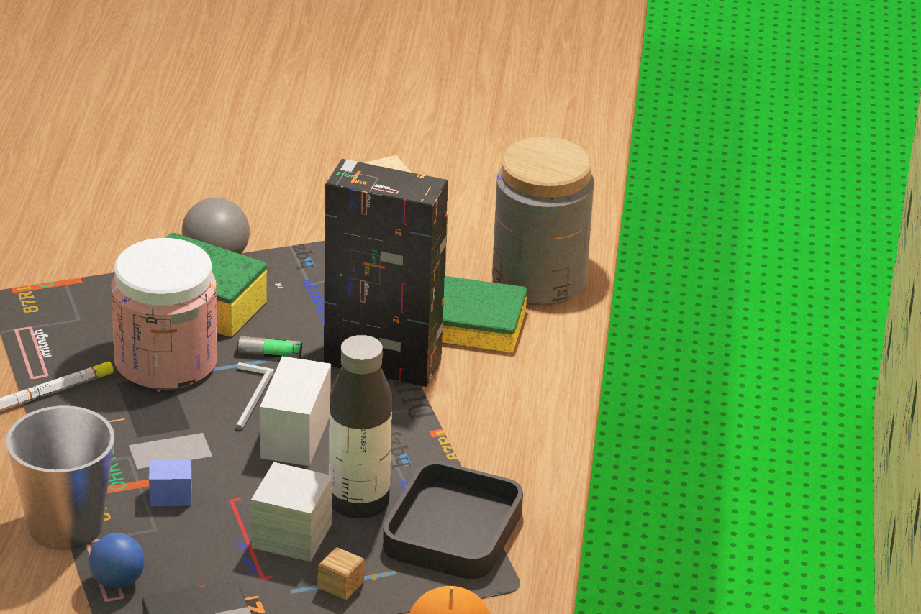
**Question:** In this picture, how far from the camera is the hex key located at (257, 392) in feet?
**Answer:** 7.5 ft

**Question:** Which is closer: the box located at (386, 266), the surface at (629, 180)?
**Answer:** the box located at (386, 266)

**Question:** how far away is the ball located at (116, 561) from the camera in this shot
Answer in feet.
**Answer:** 6.8 ft

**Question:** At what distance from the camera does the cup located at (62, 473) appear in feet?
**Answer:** 6.8 ft

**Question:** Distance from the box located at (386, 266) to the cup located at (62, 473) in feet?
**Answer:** 1.1 ft

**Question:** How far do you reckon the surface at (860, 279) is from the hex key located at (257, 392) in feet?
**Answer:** 4.9 ft

